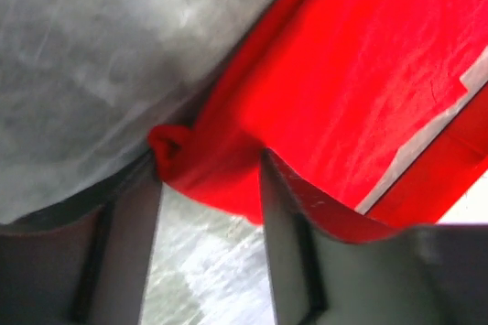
How much left-right adjustment before the fingers are lined up with the red cloth at pixel (x=359, y=54), in meters? Roughly is fine. 0.07 meters to the right
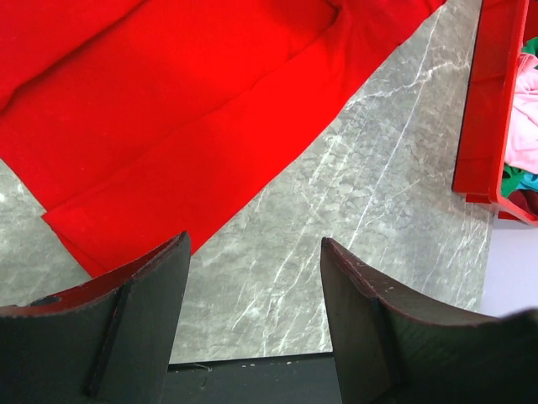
How much left-right adjustment before the fingers are lined up with the red cloth at pixel (x=161, y=109), in meters? Roughly is fine. 0.08 meters to the left
